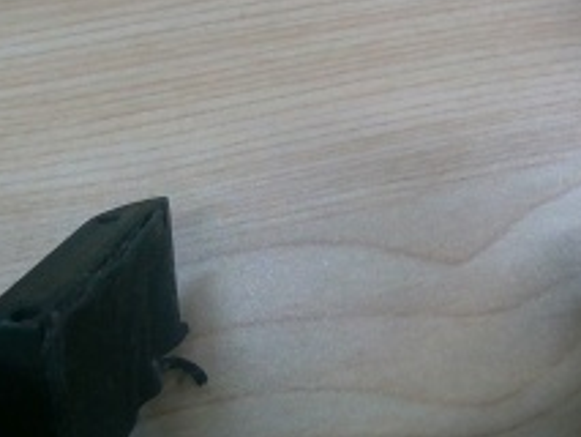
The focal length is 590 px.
<question>From where this photo was taken, how far away is pixel 435,116?
A. 18.8 centimetres
B. 11.9 centimetres</question>
<answer>B</answer>
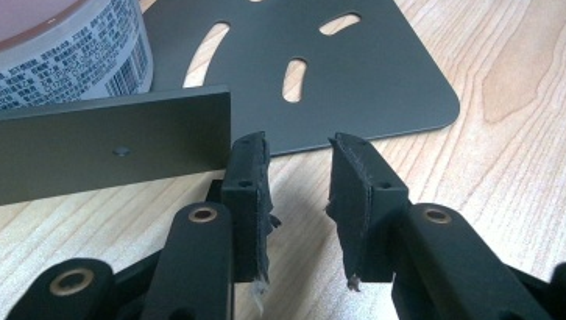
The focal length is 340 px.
<question>From where this photo was taken, how far away is pixel 102,3?
A. 8.5 centimetres
B. 4.3 centimetres</question>
<answer>A</answer>
